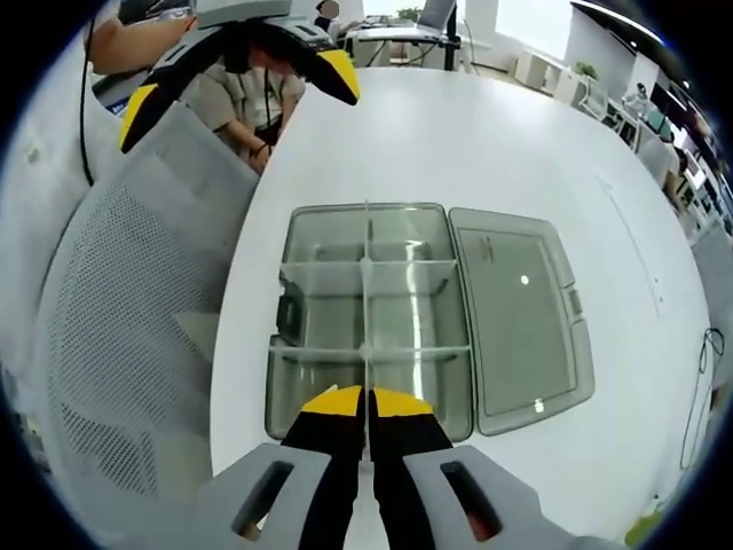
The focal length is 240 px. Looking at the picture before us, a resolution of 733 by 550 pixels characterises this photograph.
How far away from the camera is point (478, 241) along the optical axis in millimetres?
173

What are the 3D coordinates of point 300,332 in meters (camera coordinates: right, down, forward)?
(-0.050, 0.039, 0.174)

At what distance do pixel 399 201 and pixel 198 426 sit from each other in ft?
0.955

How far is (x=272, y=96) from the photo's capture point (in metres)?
0.713

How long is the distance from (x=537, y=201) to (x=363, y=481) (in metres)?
0.334

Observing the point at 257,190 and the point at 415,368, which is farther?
the point at 257,190

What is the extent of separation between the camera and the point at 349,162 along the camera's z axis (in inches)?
10.50

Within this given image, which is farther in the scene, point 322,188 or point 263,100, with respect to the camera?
point 263,100

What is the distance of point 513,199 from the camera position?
9.08 inches

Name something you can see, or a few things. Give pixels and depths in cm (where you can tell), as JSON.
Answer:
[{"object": "grey mesh chair", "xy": [127, 288]}, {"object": "tray", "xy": [300, 332], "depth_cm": 17.4}]

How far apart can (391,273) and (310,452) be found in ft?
0.387

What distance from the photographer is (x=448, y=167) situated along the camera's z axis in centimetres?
25.6

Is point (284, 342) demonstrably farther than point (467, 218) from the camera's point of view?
No

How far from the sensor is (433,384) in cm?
15.5

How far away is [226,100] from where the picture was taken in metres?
0.562

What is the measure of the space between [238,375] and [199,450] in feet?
0.302

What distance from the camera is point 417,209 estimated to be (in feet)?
0.557

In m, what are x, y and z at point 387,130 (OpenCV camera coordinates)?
(0.029, -0.216, 0.300)
